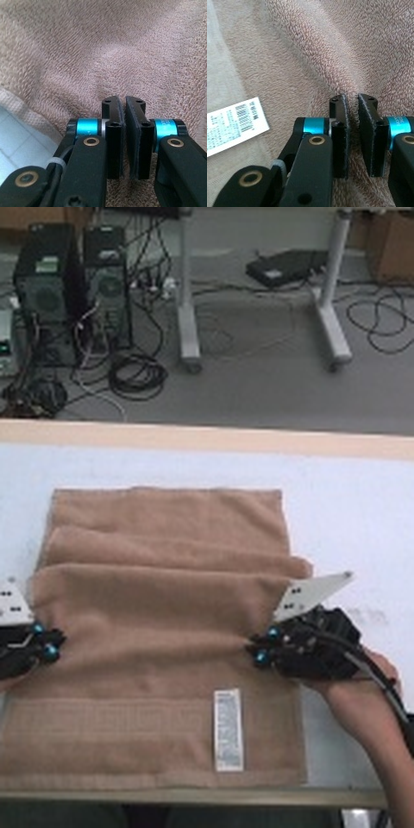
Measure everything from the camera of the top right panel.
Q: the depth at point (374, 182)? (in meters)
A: 0.093 meters.
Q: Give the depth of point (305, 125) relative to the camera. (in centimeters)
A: 8.6 centimeters.
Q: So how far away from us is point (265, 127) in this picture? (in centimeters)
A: 13.7 centimeters.
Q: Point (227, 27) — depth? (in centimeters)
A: 18.3 centimeters.
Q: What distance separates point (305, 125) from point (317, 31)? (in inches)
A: 4.0 inches.
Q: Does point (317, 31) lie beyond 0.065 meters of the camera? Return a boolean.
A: True
